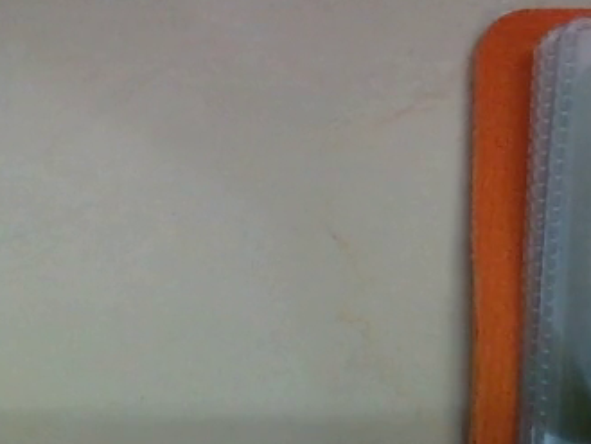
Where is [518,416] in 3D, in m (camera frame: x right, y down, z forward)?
(0.031, 0.027, 0.104)

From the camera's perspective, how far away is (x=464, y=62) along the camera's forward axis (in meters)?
0.102

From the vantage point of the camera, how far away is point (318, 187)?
0.102 metres

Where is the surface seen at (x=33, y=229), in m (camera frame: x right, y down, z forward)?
(-0.038, 0.001, 0.100)

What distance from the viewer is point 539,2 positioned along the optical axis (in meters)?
0.102

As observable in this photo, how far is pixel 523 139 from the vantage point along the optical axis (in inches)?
4.00

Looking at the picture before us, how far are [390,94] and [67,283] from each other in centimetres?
5.4

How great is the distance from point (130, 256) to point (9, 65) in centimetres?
3.3

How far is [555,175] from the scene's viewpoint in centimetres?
10.2

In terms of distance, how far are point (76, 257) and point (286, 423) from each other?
0.038 meters

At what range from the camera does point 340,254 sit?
0.338ft

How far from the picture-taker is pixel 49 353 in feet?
0.332

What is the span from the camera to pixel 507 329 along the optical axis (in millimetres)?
103

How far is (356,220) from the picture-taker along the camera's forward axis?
0.337ft

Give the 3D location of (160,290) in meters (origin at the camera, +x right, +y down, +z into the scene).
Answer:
(-0.019, 0.010, 0.102)

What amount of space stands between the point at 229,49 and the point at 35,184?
0.034 metres

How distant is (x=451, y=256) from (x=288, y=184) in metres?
0.026
